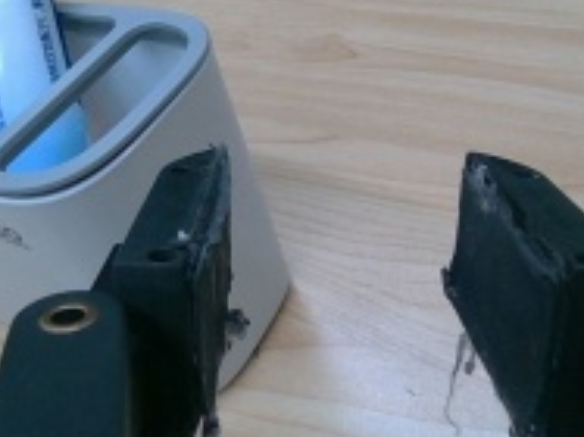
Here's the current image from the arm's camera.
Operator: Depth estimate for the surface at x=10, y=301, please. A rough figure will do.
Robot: 24 cm
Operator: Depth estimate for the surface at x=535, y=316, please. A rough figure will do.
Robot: 8 cm
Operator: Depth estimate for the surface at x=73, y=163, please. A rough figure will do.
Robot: 16 cm
